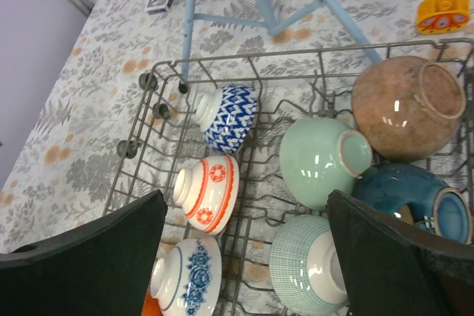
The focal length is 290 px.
### Is the horizontal gap from the pale green bowl at 324,149 to the left edge bigger than half the image width?
Yes

### With the gripper at the image centre, which of its sides is less likely to bump the pale green bowl at 324,149, left or right?
Left

